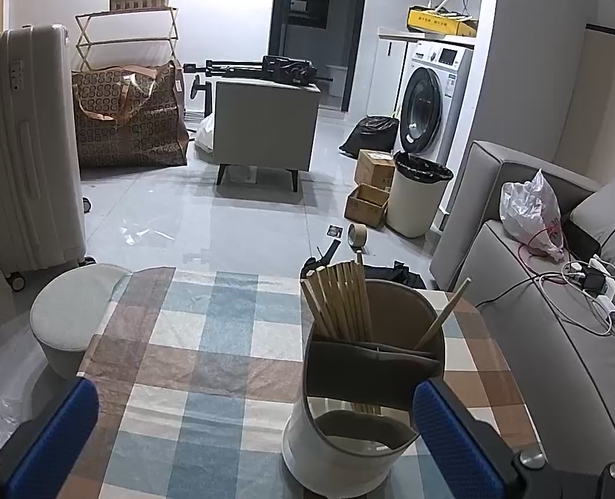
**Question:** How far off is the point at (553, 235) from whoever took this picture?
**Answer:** Depth: 85 centimeters.

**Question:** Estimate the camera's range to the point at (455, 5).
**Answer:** It's 239 centimeters away.

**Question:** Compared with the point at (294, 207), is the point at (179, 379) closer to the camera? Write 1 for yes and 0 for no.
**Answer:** 1

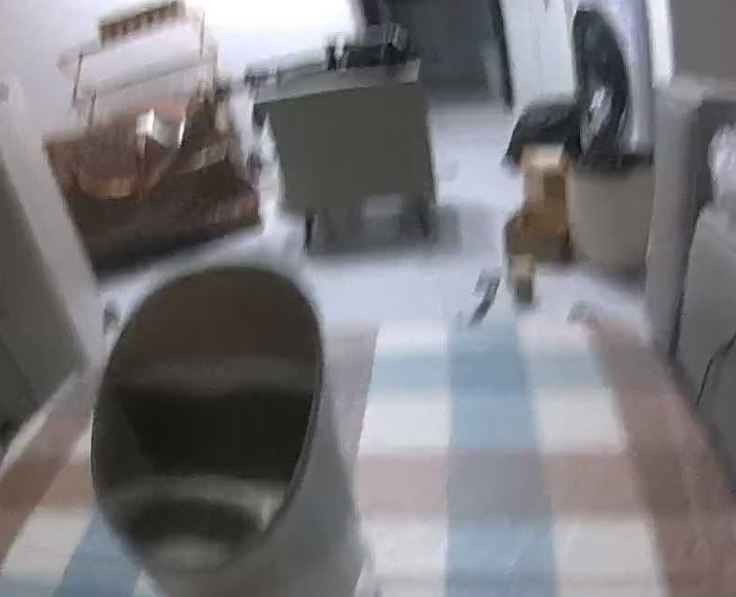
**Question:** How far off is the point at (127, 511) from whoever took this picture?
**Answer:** Depth: 22 centimeters.

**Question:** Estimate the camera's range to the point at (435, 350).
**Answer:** It's 49 centimeters away.

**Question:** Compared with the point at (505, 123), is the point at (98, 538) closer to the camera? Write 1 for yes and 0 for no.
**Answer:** 1

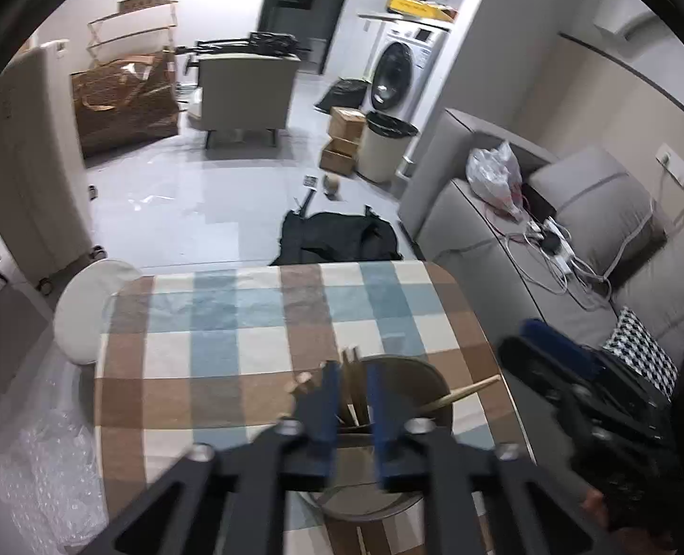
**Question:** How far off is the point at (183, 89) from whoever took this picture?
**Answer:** Depth: 169 centimeters.

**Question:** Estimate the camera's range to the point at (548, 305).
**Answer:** It's 55 centimeters away.

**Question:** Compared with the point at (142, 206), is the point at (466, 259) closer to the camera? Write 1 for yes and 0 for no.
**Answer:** 1

